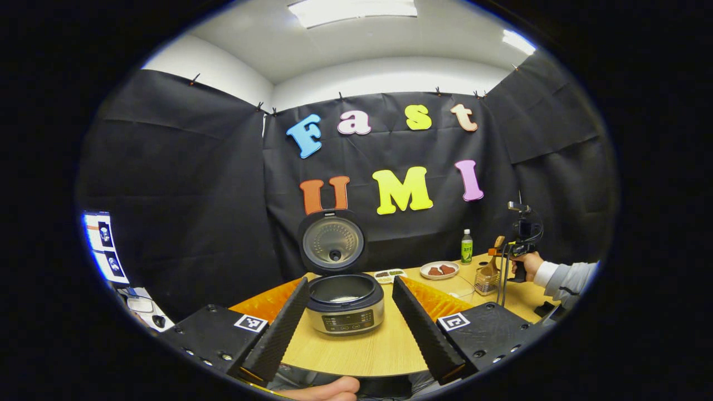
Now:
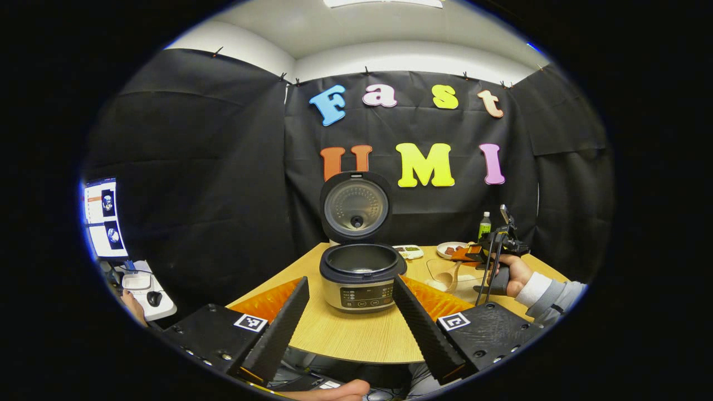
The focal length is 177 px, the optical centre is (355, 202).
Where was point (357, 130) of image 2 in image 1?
[334, 161]
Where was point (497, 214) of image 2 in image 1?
[479, 227]
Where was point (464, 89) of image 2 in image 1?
[437, 106]
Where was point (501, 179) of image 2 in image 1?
[480, 194]
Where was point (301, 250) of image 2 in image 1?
[289, 278]
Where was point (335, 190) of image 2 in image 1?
[311, 228]
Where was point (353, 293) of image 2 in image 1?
[335, 319]
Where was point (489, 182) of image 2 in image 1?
[467, 199]
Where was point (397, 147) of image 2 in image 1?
[374, 175]
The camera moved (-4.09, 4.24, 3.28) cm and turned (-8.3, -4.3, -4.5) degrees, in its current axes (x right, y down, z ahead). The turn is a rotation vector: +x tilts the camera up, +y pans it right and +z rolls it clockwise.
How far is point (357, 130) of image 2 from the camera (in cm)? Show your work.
In image 1: (334, 161)
Lens distortion: too large to triangulate
Estimated depth ~ 101.1 cm
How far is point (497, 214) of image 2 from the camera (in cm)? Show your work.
In image 1: (479, 227)
Lens distortion: too large to triangulate
Estimated depth ~ 85.5 cm
